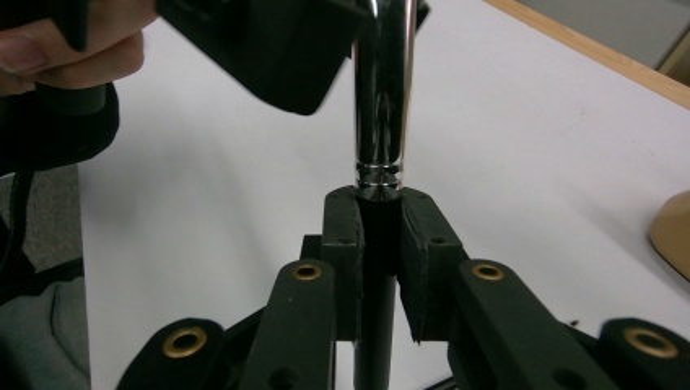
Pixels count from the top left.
How far back from the lens is the surface at <204, 153>?
Answer: about 0.266 m
Tell me the distance from the viewpoint to the surface at <215, 189>.
Answer: about 0.243 m
Which object lies further away from the lens, the surface at <451, 312> or the surface at <160, 153>?
Answer: the surface at <160, 153>
How far apart, point to point, are the surface at <204, 153> and the surface at <153, 134>?
Answer: about 0.050 m
Say the depth of the surface at <619, 273>.
Answer: about 0.211 m
If you measured from the camera, would the surface at <153, 134> or the surface at <48, 203> be closer?
Answer: the surface at <153, 134>
For the log: distance between the surface at <215, 189> and the surface at <451, 312>?
Answer: about 0.202 m
